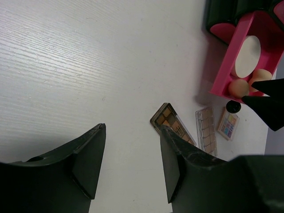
The remaining forward travel before the fingers are even with the drawer at [228, 61] is 202 millimetres.
The left/right gap between the gripper fingers and the drawer at [228, 61] measures 179 millimetres to the right.
